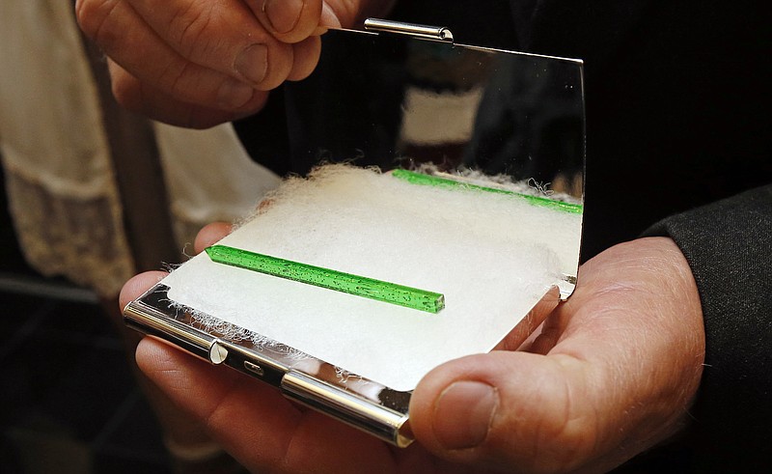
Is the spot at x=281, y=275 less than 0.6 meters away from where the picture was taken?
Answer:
yep
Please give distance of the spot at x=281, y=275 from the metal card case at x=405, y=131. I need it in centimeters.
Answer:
6.3 centimeters
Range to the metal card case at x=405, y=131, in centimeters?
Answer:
31.7 centimeters
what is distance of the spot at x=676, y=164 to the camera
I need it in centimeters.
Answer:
31.2 centimeters
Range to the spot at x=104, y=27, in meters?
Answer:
0.309 meters
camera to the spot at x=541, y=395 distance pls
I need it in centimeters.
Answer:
22.1 centimeters
